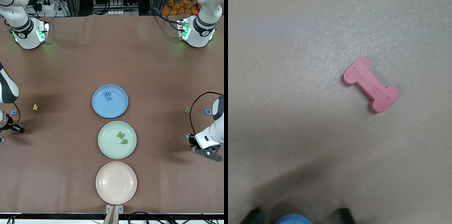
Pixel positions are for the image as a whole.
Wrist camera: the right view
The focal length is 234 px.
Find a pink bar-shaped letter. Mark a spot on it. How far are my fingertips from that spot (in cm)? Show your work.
Where the fingertips would meet: pixel (300, 218), depth: about 16.4 cm
Pink bar-shaped letter: pixel (371, 92), depth: about 13.3 cm
Forward = object depth - fingertip depth = 13.3 - 16.4 = -3.1 cm
Right of the fingertips: about 4.2 cm
Down from the fingertips: about -8.3 cm
Straight-line distance = sqrt(forward^2 + right^2 + down^2) = sqrt((-3.1)^2 + 4.2^2 + (-8.3)^2) = 9.8 cm
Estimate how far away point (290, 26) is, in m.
0.131
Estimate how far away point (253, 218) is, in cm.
13.9
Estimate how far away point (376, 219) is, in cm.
15.0
